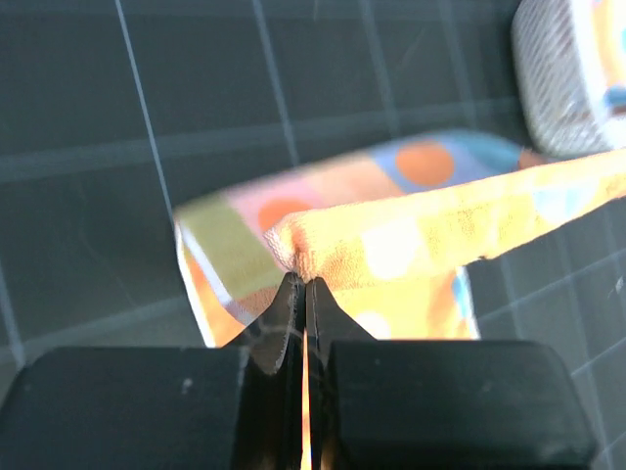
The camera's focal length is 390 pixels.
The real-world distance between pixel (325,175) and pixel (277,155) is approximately 42 mm.
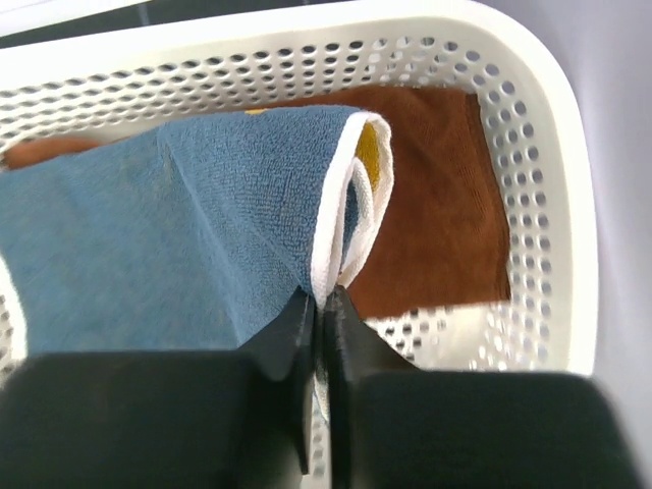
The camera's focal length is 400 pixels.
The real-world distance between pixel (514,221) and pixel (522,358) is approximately 80 mm.
